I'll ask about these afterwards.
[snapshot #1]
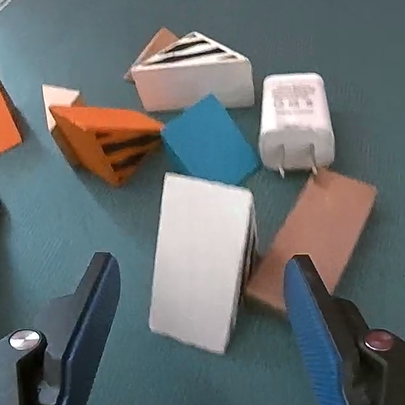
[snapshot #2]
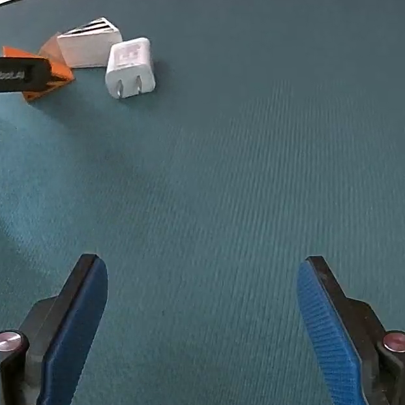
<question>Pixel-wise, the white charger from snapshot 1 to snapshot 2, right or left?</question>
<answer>left</answer>
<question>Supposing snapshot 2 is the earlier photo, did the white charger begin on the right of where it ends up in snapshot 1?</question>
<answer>no</answer>
